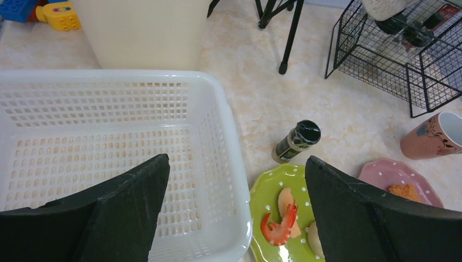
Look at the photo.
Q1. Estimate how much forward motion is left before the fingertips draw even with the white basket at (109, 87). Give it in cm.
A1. 17.8 centimetres or so.

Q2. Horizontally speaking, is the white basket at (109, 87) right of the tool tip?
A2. Nope

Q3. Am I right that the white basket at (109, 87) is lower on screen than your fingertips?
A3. Nope.

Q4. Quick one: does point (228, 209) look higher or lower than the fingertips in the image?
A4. Point (228, 209) is lower in the image.

